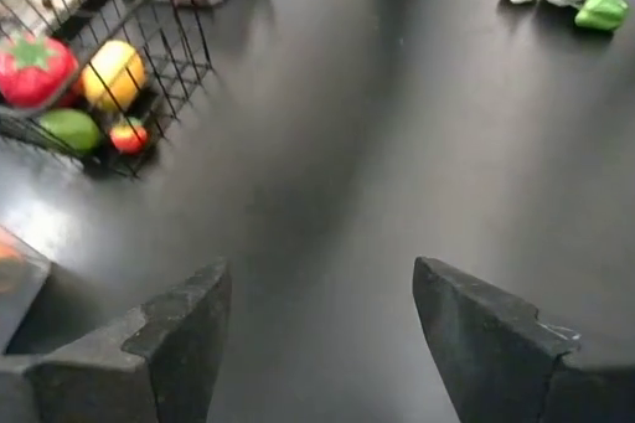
Seen from the wrist camera, if the red apple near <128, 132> were carried over to a box held by the gripper, which way would the red apple move, left or right? right
For someone standing behind the camera and looking the same way, is the red apple to their left or right? left
Would a gripper nudging the red pepper near <34, 65> straight to the image's vertical midline push it right or left? right
Tearing strips off a print of this image starting at its bottom, which of the red apple or the red pepper near <34, 65> is torn away first? the red apple
To drag the red pepper near <34, 65> away from the centre of the photo, which way should it be pulled, right or left? left
Suppose the picture is drawn on a screen starting at its bottom row. Which shows up first, the red apple or the red pepper near <34, 65>? the red apple
